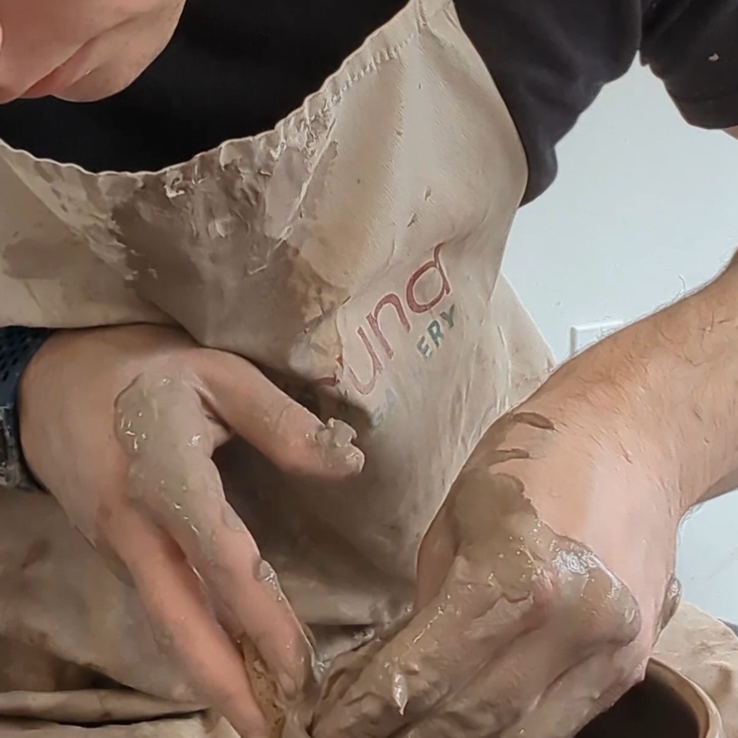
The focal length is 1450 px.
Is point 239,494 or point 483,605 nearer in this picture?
point 483,605

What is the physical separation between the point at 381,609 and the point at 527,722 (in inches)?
14.6

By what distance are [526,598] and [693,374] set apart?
24cm

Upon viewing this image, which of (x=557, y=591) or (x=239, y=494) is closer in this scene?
(x=557, y=591)

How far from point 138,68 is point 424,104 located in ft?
0.65

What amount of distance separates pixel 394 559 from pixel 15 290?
30 cm

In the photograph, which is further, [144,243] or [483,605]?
[144,243]

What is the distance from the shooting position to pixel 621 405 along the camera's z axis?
729 mm

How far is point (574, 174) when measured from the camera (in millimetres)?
1802

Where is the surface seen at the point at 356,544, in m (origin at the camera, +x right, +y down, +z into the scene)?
(-0.01, 0.12, 0.95)

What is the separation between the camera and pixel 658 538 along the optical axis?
682mm

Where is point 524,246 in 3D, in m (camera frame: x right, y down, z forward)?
(0.19, -0.15, 1.79)

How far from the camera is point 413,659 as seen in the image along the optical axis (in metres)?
0.59

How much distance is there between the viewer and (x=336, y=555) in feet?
3.17

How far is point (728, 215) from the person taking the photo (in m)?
1.98

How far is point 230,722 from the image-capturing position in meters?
0.72

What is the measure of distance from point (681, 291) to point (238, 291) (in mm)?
1243

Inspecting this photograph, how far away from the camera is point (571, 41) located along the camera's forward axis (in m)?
0.90

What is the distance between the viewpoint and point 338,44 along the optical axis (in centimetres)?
86

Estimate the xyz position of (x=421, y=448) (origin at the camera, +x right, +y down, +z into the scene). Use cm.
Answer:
(3, 5, 92)

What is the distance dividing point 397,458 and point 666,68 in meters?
0.32
